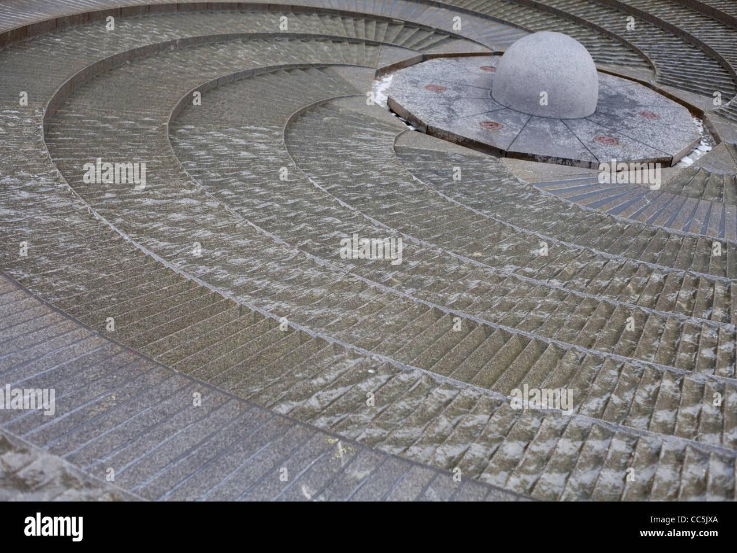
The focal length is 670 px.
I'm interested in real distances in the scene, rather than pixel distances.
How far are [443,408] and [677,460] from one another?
1547mm

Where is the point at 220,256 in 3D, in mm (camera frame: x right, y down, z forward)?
(-1444, -195, 6568)

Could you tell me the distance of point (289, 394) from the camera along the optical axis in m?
4.80

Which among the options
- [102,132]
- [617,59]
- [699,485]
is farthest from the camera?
[617,59]

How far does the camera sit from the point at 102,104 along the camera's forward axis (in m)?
9.72

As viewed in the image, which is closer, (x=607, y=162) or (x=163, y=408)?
(x=163, y=408)

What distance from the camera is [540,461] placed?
4.33 metres

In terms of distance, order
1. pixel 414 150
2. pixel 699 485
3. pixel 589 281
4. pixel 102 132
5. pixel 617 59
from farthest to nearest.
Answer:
pixel 617 59 → pixel 414 150 → pixel 102 132 → pixel 589 281 → pixel 699 485

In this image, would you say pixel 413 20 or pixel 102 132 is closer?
pixel 102 132

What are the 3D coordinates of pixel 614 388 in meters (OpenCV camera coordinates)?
(1.88, 0.86, 5.15)

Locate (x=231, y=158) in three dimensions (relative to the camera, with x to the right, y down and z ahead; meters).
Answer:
(-1.87, -1.60, 9.17)

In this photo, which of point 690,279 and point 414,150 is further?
point 414,150

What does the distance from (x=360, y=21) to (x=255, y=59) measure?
13.8 ft

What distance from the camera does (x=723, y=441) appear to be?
4.55 m

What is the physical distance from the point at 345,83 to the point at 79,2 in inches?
207

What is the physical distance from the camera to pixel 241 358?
201 inches

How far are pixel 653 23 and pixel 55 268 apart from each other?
50.9 ft

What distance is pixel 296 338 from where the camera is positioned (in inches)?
214

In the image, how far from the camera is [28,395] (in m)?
4.31

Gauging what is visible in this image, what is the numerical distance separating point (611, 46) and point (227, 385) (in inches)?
559

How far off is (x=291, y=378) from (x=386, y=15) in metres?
13.2

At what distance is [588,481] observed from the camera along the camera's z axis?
13.7ft
